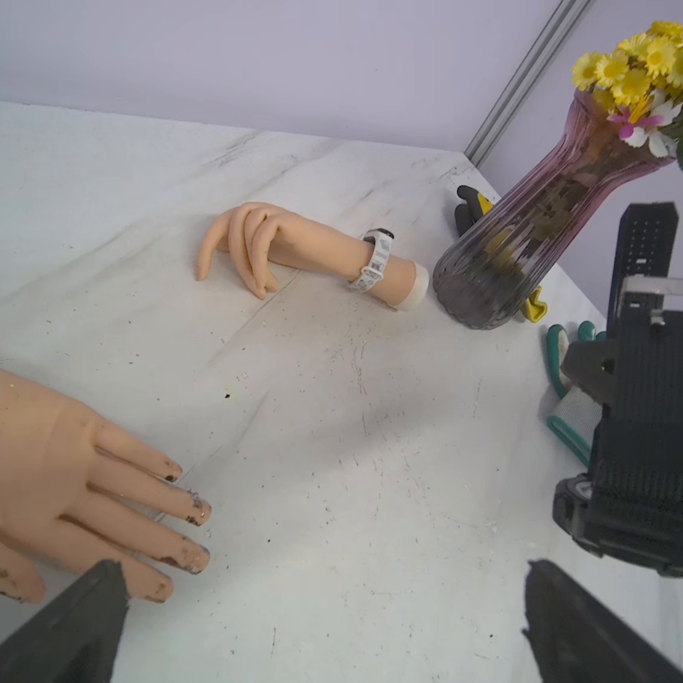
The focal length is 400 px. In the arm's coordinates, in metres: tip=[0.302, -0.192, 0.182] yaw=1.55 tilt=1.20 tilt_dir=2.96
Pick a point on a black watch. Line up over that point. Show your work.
Black watch: pixel (647, 435)
Spot straight below the gripper: (211, 657)
Error right in the picture ~ 0.138 m
Error up in the picture ~ 0.061 m
Picture right, in the arm's axes = (cos(yaw), sin(yaw)) = (cos(1.55), sin(1.55)) = (0.021, 1.000)
Picture up, in the arm's axes = (-sin(yaw), cos(yaw)) = (-1.000, 0.021)
Move = error right * picture right + error up * picture up = 0.138 * (0.021, 1.000) + 0.061 * (-1.000, 0.021) = (-0.058, 0.139) m
Target = tip + move = (0.302, -0.192) + (-0.058, 0.139) = (0.244, -0.053) m
Distance to move = sqrt((-0.058)**2 + 0.139**2) = 0.151 m
Already lined up (within 0.02 m)? 0.151 >= 0.02, so no
